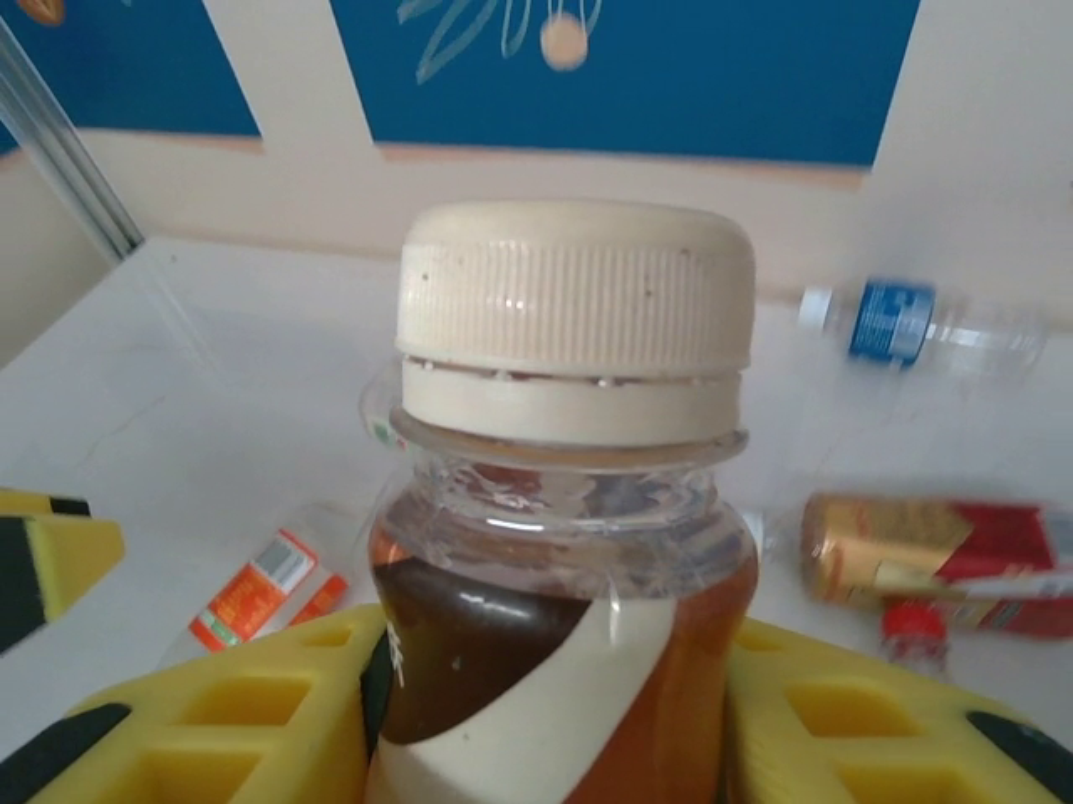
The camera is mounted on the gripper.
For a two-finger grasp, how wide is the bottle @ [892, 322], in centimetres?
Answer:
5.8 centimetres.
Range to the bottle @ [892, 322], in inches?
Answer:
18.7 inches.
